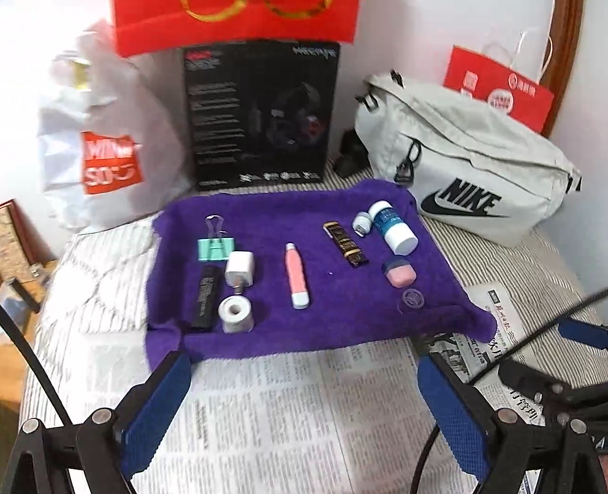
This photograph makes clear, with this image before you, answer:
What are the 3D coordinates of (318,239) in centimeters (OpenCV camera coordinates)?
(1.8, -0.9, 37.2)

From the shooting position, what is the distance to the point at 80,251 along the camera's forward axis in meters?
0.342

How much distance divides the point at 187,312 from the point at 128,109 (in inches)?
9.37

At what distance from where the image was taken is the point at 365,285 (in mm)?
326

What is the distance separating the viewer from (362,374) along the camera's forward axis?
0.837 feet

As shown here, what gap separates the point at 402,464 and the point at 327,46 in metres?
0.474

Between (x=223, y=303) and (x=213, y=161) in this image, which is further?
(x=213, y=161)

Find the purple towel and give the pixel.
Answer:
(357, 319)

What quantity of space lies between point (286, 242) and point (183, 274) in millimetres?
133

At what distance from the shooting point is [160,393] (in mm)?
78

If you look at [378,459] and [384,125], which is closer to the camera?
[378,459]

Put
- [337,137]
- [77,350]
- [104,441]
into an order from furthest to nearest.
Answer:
[337,137], [77,350], [104,441]

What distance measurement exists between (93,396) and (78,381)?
29 millimetres

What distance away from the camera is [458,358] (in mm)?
268

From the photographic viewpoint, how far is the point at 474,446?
0.184 ft

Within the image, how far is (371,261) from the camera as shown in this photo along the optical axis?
35.2cm

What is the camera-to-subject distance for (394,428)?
0.216 m

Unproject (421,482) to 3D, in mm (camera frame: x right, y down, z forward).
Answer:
(103, 200, 173)
